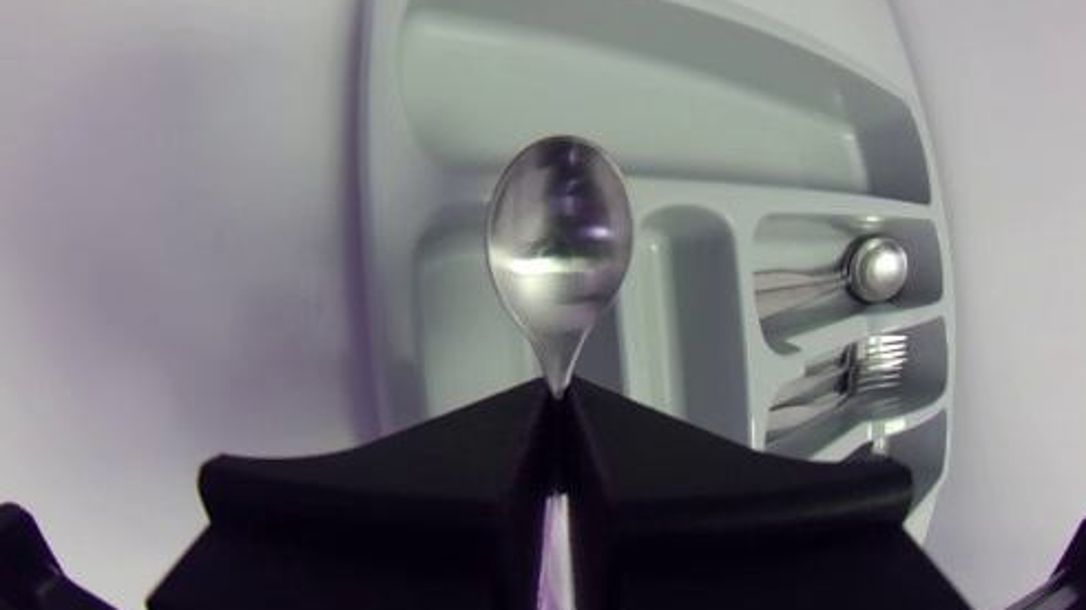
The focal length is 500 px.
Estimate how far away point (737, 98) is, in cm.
25.5
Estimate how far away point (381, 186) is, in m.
0.123
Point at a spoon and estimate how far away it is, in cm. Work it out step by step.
Pixel: (560, 235)
Opposite edges: (515, 323), (601, 151)
Size in the image = √((601 − 515)² + (323 − 151)²) = 192 px
Actual size ≈ 3.6 cm
Depth = focal length × actual size / size in the image = 500 × 3.6 / 192 = 9.4 cm
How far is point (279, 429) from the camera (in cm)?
12.7
